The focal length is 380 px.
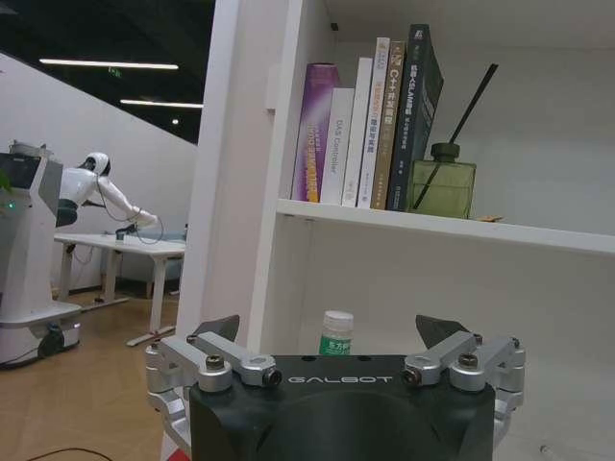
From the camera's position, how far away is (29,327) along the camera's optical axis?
2265 mm

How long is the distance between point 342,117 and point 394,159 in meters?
0.096

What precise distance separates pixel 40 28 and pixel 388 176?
710.6 cm

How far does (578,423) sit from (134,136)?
5081 mm

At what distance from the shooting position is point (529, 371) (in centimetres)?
64.1

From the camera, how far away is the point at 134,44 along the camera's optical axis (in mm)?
6343

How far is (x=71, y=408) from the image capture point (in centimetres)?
190.0

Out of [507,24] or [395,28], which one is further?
[395,28]

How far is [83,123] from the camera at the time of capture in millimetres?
3992

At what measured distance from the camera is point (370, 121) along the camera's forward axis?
1.699 feet

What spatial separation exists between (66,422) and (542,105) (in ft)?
7.290

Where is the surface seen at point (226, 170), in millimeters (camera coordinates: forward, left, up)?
(771, 166, 131)

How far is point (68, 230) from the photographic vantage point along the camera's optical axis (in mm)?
3745

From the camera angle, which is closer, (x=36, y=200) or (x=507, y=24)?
(x=507, y=24)

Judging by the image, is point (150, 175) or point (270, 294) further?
point (150, 175)

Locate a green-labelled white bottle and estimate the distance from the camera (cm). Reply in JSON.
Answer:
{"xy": [336, 333], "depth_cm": 49.3}

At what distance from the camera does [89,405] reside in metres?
1.950

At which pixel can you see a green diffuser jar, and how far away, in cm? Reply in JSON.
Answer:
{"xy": [441, 181], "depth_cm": 55.2}

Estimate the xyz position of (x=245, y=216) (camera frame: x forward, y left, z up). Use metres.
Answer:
(0.761, 0.125, 0.036)
